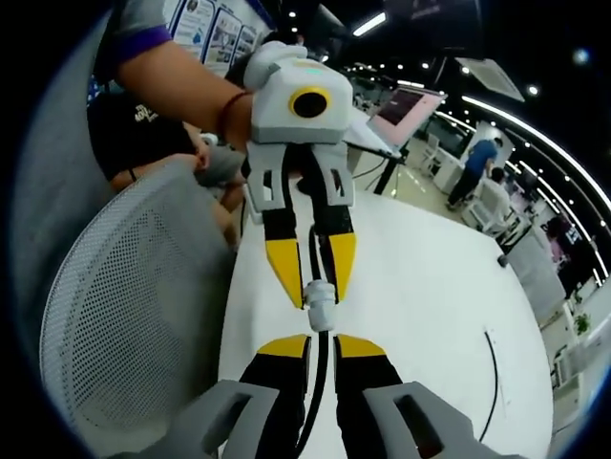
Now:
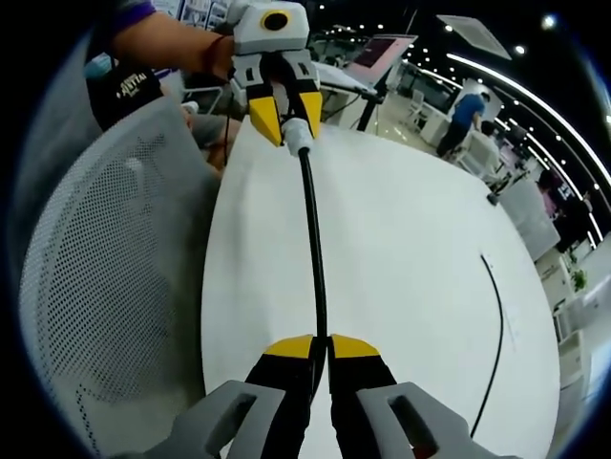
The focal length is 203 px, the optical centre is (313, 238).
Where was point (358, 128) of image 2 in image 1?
[378, 185]
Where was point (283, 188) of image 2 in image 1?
hidden
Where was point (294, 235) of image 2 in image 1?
[308, 329]
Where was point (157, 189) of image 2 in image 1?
[169, 272]
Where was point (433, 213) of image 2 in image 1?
[444, 292]
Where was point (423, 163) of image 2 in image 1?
[438, 228]
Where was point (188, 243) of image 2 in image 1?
[201, 325]
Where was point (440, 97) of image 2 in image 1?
[454, 140]
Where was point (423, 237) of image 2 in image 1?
[431, 322]
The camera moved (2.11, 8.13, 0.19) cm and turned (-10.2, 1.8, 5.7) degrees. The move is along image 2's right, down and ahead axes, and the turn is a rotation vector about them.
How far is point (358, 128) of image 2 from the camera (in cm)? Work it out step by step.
Match in image 1: (378, 185)
Lens distortion: too large to triangulate
Depth ≈ 69.8 cm
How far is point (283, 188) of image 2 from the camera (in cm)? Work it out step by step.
Match in image 1: hidden, so can't triangulate
Depth ≈ 32.5 cm
